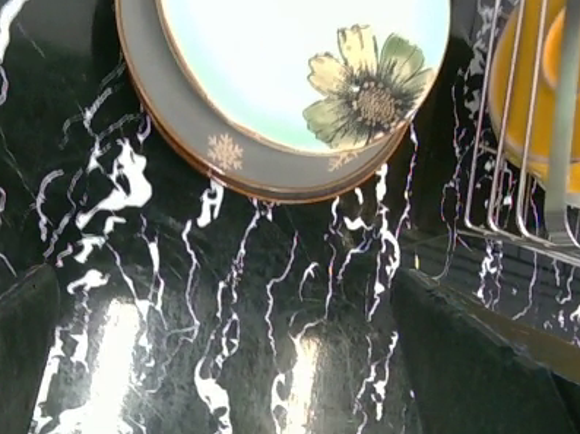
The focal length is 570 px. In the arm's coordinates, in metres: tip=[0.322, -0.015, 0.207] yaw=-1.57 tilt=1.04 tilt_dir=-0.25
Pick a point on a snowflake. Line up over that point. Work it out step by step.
Snowflake: at (225, 152)
Where the gripper would land: (94, 279)
Offset right in the image: about 0.065 m
Offset up in the image: about 0.074 m
Image right, in the arm's axes = (cos(yaw), sin(yaw)) = (cos(-1.57), sin(-1.57)) = (0.001, -1.000)
Image up, in the arm's axes = (-sin(yaw), cos(yaw)) = (1.000, 0.001)
Move = offset right * image right + offset up * image up = 0.065 * (0.001, -1.000) + 0.074 * (1.000, 0.001) = (0.074, -0.065) m
New position = tip + move = (0.322, -0.015) + (0.074, -0.065) = (0.396, -0.080) m
Length of the move = sqrt(0.074^2 + (-0.065)^2) = 0.098 m
Lined up before moving (within 0.02 m)? 0.098 >= 0.02, so no
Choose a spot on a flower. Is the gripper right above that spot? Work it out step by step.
Flower: at (374, 86)
Where the gripper would land: (94, 279)
Offset right in the image: about 0.163 m
Offset up in the image: about 0.126 m
Image right, in the arm's axes = (cos(yaw), sin(yaw)) = (cos(-1.57), sin(-1.57)) = (0.001, -1.000)
Image up, in the arm's axes = (-sin(yaw), cos(yaw)) = (1.000, 0.001)
Move = offset right * image right + offset up * image up = 0.163 * (0.001, -1.000) + 0.126 * (1.000, 0.001) = (0.126, -0.163) m
New position = tip + move = (0.322, -0.015) + (0.126, -0.163) = (0.448, -0.178) m
Length of the move = sqrt(0.126^2 + (-0.163)^2) = 0.206 m
Lined up (within 0.02 m)? 0.206 >= 0.02, so no
